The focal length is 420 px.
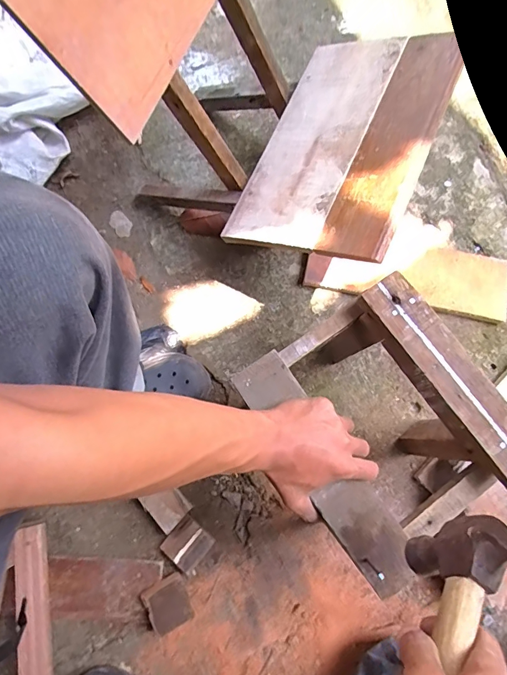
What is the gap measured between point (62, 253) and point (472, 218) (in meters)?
0.76

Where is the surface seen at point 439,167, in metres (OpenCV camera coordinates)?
(0.351, -0.322, 0.790)

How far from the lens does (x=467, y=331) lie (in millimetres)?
724

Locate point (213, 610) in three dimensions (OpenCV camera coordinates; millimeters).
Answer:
(-60, 409, 624)

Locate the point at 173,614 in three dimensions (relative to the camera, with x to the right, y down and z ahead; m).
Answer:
(-0.114, 0.397, 0.597)

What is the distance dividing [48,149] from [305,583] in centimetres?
84.6

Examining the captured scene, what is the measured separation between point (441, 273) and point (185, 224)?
455 millimetres

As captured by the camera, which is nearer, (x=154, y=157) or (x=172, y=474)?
(x=172, y=474)

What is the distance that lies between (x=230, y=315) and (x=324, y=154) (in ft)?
0.96

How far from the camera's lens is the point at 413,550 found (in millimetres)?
352

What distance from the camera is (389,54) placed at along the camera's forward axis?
22.78 inches

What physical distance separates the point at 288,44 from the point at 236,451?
2.794 ft

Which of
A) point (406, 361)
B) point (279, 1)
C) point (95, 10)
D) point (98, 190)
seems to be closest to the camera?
point (95, 10)

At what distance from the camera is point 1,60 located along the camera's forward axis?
82.2 cm

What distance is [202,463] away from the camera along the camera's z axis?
0.30 metres

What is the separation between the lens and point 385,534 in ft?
1.40

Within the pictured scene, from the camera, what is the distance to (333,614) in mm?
632

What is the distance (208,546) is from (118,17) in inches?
26.44

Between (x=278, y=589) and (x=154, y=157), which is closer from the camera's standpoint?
(x=278, y=589)

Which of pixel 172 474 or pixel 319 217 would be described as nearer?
pixel 172 474

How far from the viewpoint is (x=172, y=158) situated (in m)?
0.77

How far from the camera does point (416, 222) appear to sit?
0.75 metres

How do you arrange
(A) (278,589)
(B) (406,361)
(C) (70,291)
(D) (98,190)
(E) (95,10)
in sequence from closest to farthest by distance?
1. (C) (70,291)
2. (E) (95,10)
3. (B) (406,361)
4. (A) (278,589)
5. (D) (98,190)
